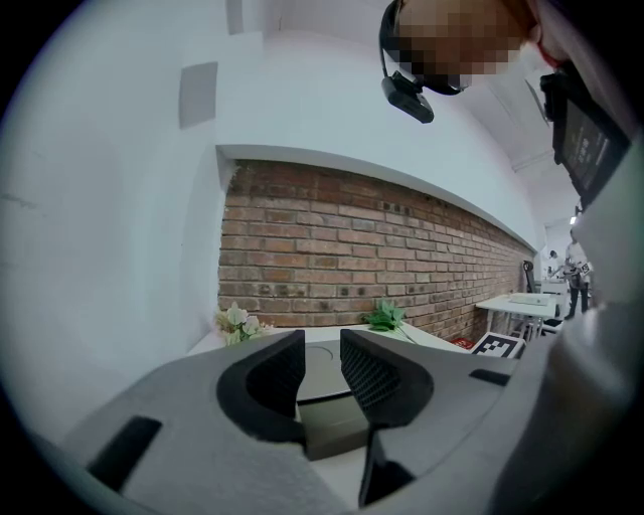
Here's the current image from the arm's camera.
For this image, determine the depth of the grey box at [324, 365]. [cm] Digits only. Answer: 26.6
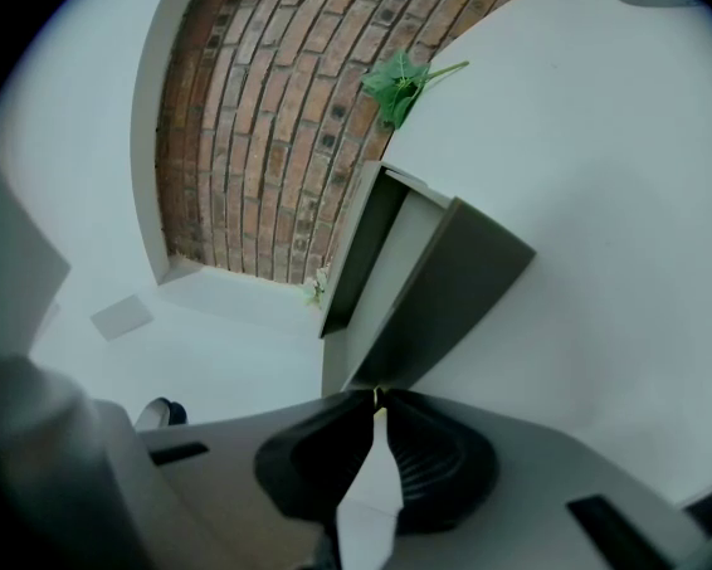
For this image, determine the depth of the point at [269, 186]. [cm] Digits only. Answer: 50.0
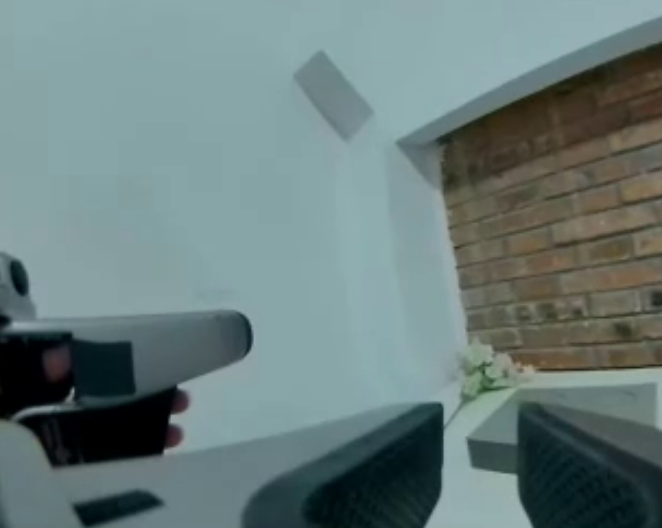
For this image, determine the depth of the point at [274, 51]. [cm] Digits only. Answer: 87.7
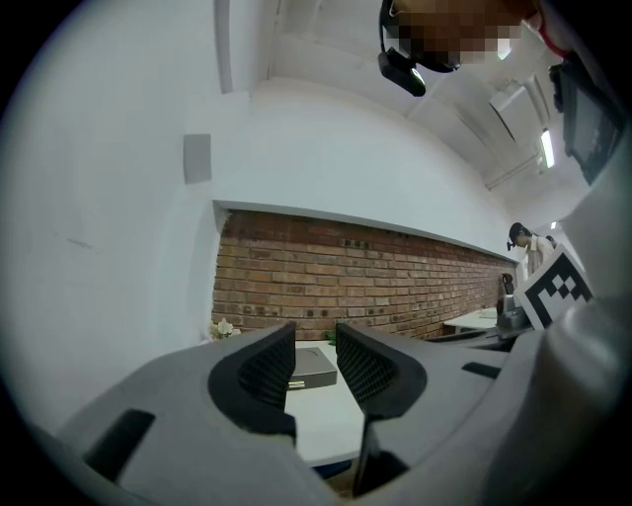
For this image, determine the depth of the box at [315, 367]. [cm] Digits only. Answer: 37.0
